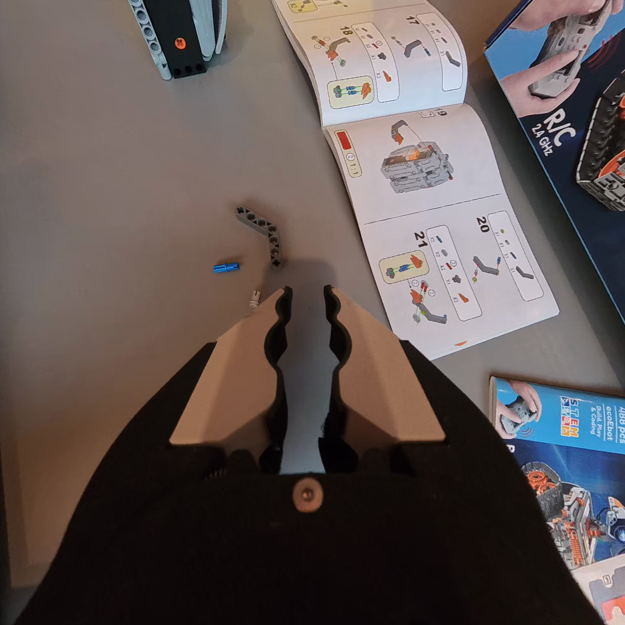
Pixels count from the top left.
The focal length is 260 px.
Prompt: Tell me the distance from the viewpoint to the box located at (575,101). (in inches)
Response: 6.6 inches

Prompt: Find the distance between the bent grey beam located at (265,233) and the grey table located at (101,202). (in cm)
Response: 10.8 centimetres

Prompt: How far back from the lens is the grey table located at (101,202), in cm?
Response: 17.1 centimetres

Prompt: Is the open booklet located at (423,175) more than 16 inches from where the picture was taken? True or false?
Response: false

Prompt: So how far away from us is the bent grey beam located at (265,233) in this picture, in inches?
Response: 6.9 inches

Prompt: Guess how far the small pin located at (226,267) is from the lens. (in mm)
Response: 167 millimetres

